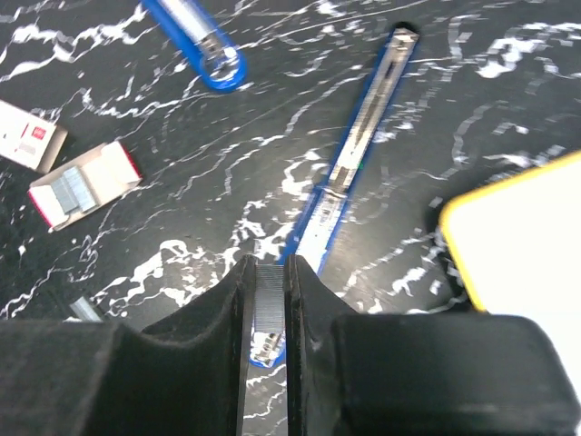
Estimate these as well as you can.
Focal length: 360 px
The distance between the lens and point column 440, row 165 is twelve inches.
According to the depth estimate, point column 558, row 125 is twelve inches from the camera.
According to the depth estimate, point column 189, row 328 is three inches from the camera.
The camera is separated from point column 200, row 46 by eleven inches.
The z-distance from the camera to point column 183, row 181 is eleven inches.
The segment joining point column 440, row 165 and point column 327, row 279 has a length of five inches.
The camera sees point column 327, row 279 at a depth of eleven inches.
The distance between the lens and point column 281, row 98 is twelve inches.
